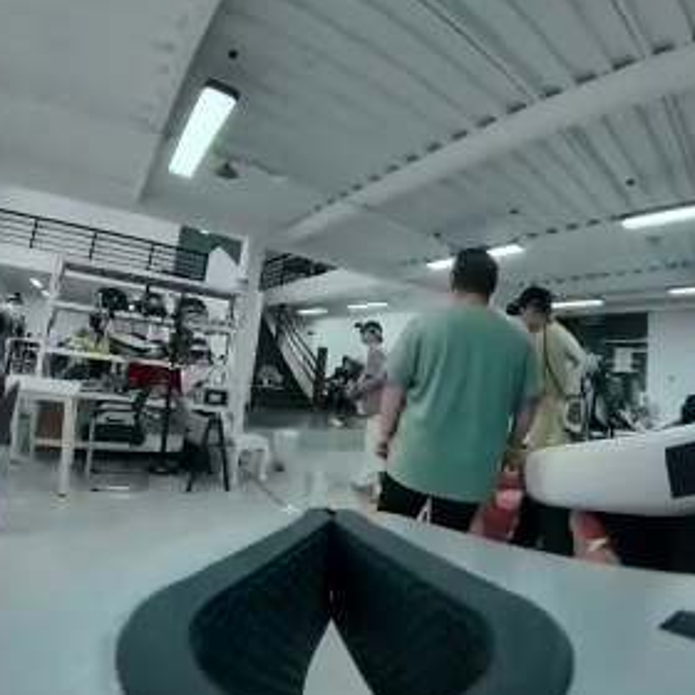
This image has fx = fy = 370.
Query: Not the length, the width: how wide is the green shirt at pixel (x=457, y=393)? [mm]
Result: Looks like 512 mm.
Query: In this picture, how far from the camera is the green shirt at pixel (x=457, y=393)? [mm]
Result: Somewhere near 1337 mm.
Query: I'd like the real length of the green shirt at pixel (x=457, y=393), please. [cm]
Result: It's about 76 cm long.
